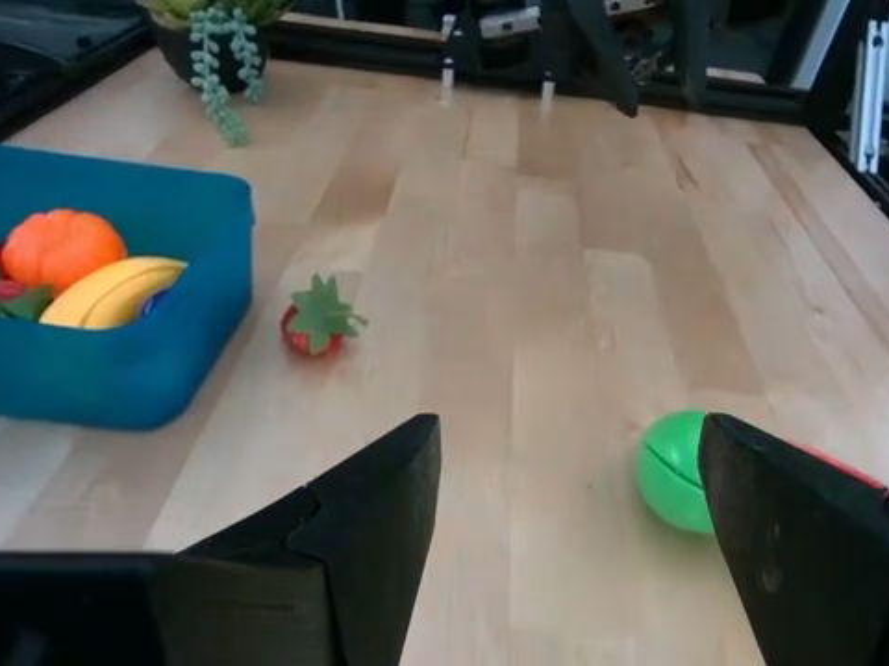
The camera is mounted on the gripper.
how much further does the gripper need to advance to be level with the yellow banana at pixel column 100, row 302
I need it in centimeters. 16.8 centimeters ahead.
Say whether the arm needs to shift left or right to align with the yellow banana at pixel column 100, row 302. Left.
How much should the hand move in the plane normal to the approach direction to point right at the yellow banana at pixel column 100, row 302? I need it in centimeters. It's 19.8 centimeters to the left and 2.3 centimeters down.
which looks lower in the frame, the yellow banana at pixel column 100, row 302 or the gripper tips The gripper tips are lower in the frame.
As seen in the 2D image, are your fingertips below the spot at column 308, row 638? No.
